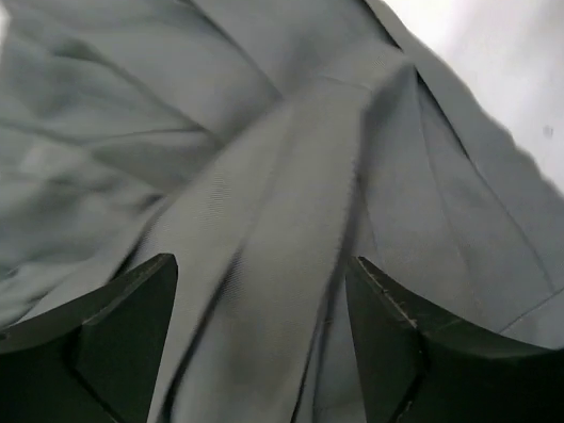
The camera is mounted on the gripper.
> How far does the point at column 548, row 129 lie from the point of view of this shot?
231 mm.
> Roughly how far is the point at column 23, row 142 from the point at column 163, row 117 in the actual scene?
91 mm.
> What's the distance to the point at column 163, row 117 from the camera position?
251 mm.
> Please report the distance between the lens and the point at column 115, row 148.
245 mm.
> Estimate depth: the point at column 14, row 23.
266 mm.
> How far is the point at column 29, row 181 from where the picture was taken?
243 mm.
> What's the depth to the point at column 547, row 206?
226 mm.
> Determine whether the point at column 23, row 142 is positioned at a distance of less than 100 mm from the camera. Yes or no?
No.
